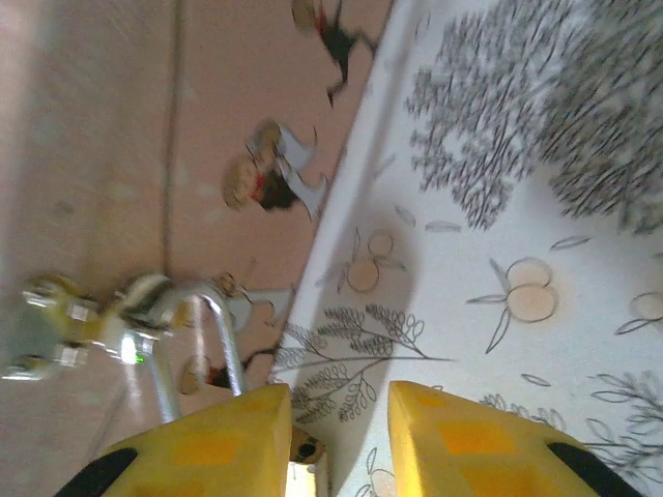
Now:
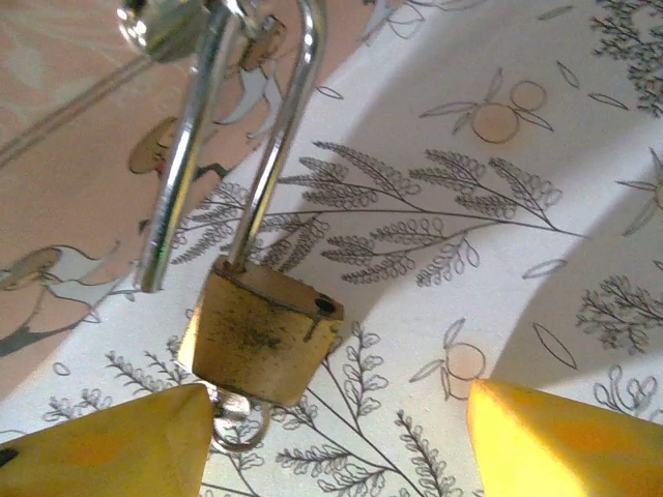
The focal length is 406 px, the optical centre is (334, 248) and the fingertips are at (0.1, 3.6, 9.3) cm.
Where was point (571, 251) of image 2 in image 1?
[444, 375]
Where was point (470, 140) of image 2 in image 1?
[349, 294]
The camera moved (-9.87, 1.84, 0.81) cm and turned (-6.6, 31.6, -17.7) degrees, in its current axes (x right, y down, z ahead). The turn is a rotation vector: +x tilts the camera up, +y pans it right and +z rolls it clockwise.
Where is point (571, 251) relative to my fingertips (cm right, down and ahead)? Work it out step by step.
Match in image 1: (444, 375)
Lens distortion: small
With the camera's turn undone = (444, 375) rotated by (6.6, -31.6, 17.7) degrees = (180, 320)
Shift in x = 180 - 571 = -391 px
Pixels from centre = 180 - 334 = -154 px
Depth = (focal length × move right - pixels from centre × move ahead) / shift = (406 × (-9.87) - (-154) × 0.81) / (-391) = (-4007.22 - (-124.74)) / (-391) = -3882.48 / (-391) = 9.9 cm
Right of the camera = (x - centre x) × depth / focal length = (571 - 334) × 9.9 / 406 = 5.8 cm
Down from the camera = (y - centre y) × depth / focal length = (251 - 248) × 9.9 / 406 = 0.1 cm
From the fingertips = (right, down, depth) - fingertips = (5.8, 0.1, 9.9) - (0.1, 3.6, 9.3) = (5.7, -3.5, 0.6) cm
Between the fingers? no
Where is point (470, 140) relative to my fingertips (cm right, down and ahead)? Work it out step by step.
Match in image 1: (349, 294)
Lens distortion: small
With the camera's turn undone = (349, 294) rotated by (6.6, -31.6, 17.7) degrees = (99, 214)
Shift in x = 99 - 470 = -371 px
Pixels from centre = 99 - 334 = -235 px
Depth = (focal length × move right - pixels from centre × move ahead) / shift = (406 × (-9.87) - (-235) × 0.81) / (-371) = (-4007.22 - (-190.35)) / (-371) = -3816.87 / (-371) = 10.3 cm
Right of the camera = (x - centre x) × depth / focal length = (470 - 334) × 10.3 / 406 = 3.5 cm
Down from the camera = (y - centre y) × depth / focal length = (140 - 248) × 10.3 / 406 = -2.7 cm
From the fingertips = (right, down, depth) - fingertips = (3.5, -2.7, 10.3) - (0.1, 3.6, 9.3) = (3.4, -6.3, 1.0) cm
Between the fingers? no
